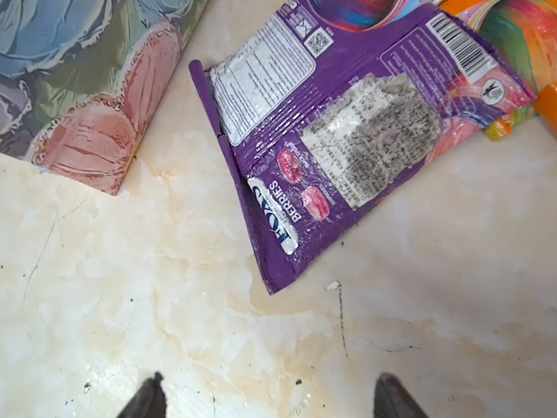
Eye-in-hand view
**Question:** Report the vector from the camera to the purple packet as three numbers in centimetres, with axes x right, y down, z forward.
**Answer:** (4.8, -4.7, 18.6)

